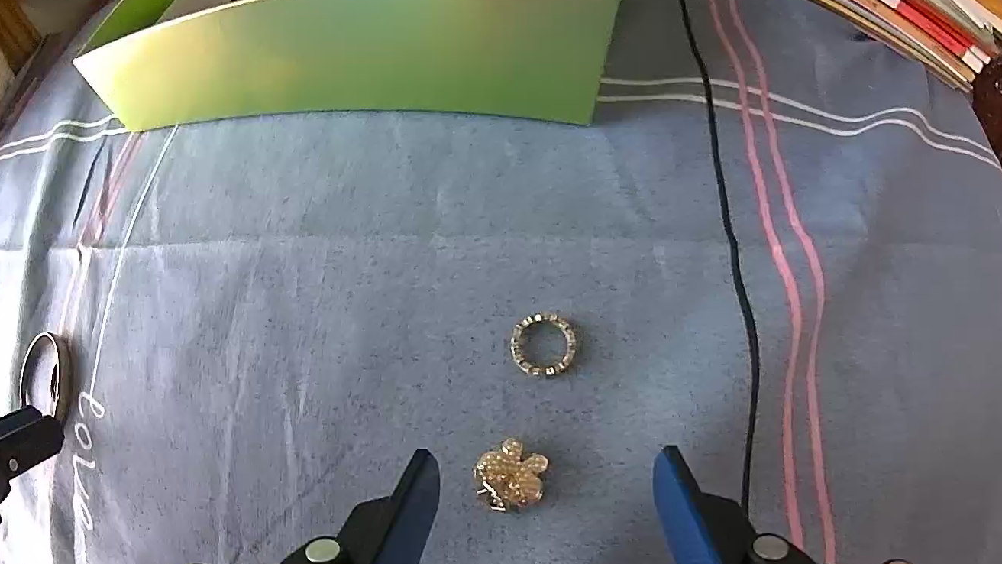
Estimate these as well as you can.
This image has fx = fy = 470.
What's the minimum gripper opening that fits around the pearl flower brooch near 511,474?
2.2 cm.
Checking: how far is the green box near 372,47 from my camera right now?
14.9 cm.
